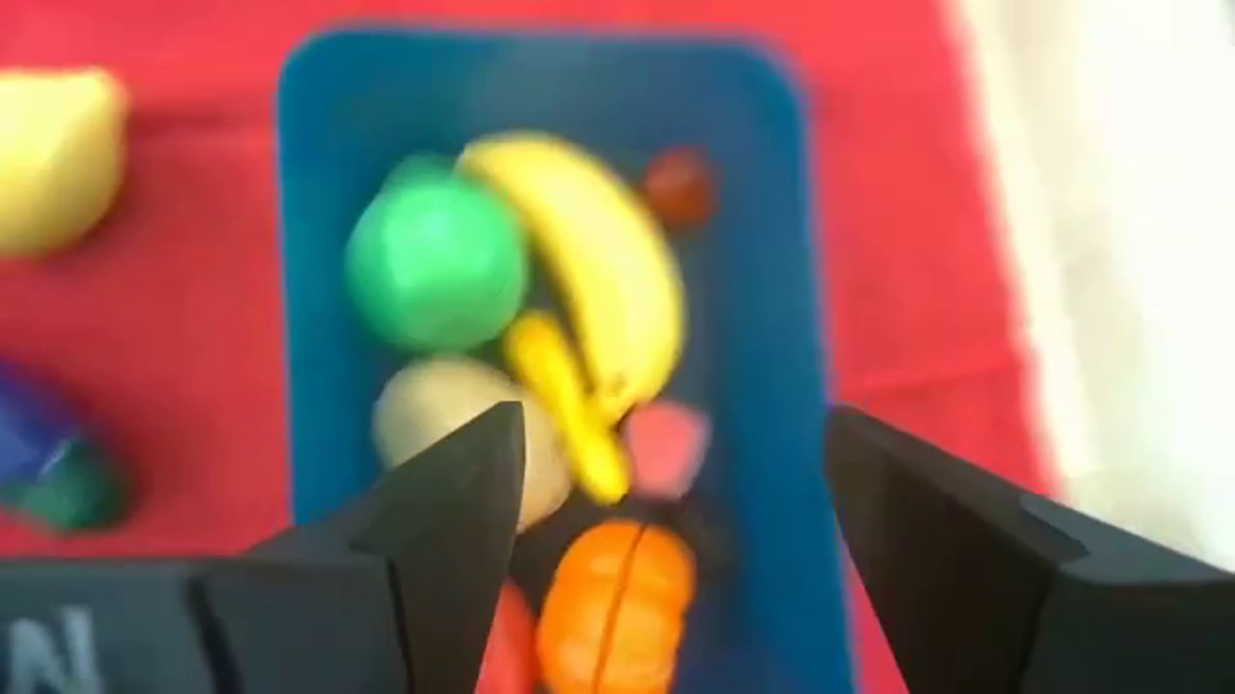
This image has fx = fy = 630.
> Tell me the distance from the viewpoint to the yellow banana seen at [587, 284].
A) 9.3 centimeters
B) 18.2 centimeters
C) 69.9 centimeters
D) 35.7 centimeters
B) 18.2 centimeters
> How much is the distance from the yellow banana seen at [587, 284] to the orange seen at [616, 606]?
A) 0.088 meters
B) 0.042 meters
A) 0.088 meters
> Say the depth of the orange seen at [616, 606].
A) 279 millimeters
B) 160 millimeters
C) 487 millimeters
B) 160 millimeters
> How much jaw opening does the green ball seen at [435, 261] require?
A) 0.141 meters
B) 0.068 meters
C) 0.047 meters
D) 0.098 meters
C) 0.047 meters
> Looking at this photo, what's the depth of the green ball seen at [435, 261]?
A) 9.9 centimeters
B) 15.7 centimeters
B) 15.7 centimeters
